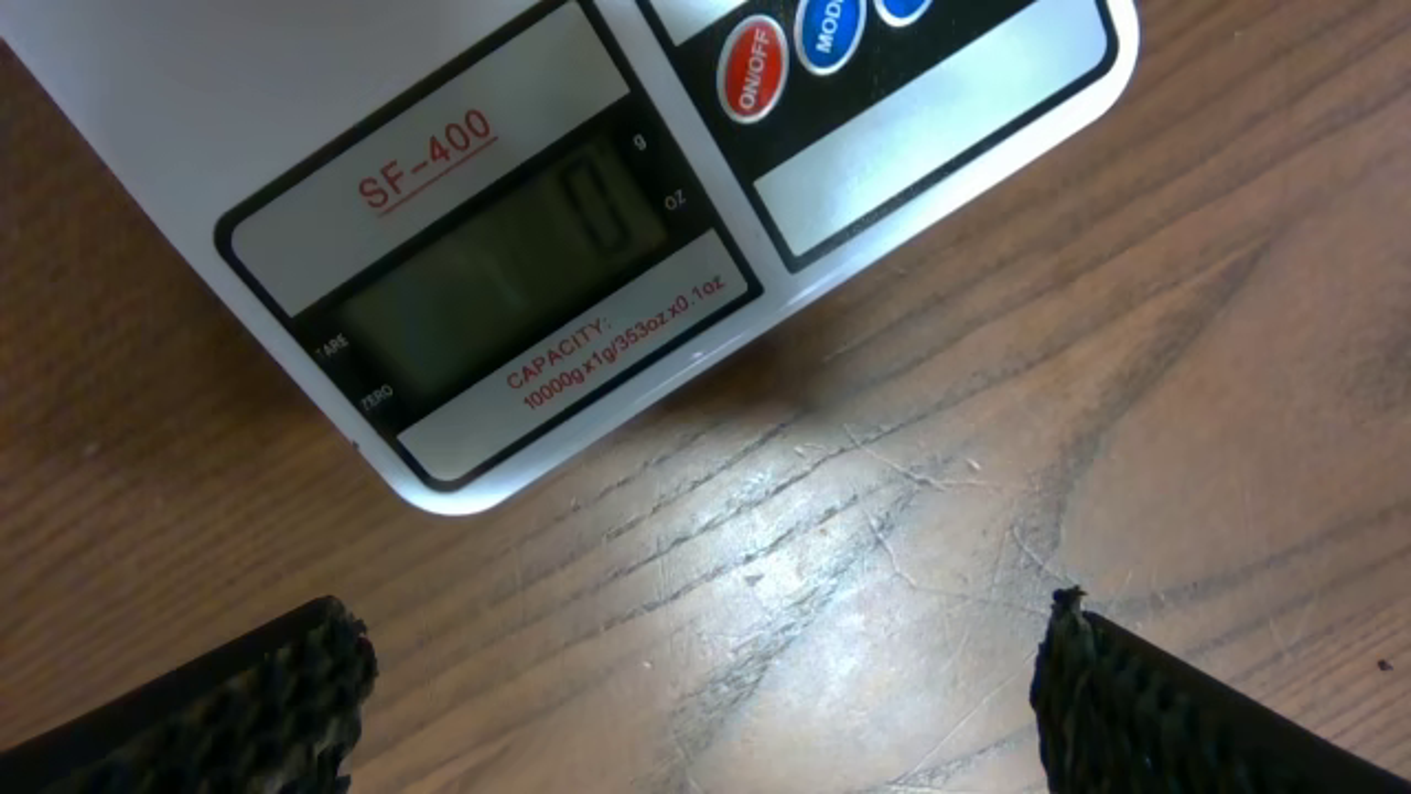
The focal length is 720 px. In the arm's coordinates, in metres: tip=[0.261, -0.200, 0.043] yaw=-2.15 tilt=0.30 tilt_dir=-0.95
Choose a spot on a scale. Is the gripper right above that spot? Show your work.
Scale: pixel (508, 199)
Where the gripper would land: (675, 512)
Gap right in the picture: about -0.029 m
Gap up in the picture: about 0.060 m
Picture right, in the arm's axes = (cos(yaw), sin(yaw)) = (cos(-2.15), sin(-2.15)) = (-0.547, -0.837)
Picture up, in the arm's axes = (-sin(yaw), cos(yaw)) = (0.837, -0.547)
Move = gap right * picture right + gap up * picture up = -0.029 * (-0.547, -0.837) + 0.060 * (0.837, -0.547) = (0.066, -0.009) m
Target = tip + move = (0.261, -0.200) + (0.066, -0.009) = (0.327, -0.209) m
Length of the move = sqrt(0.066^2 + (-0.009)^2) = 0.067 m
Lined up (within 0.02 m)? 0.067 >= 0.02, so no
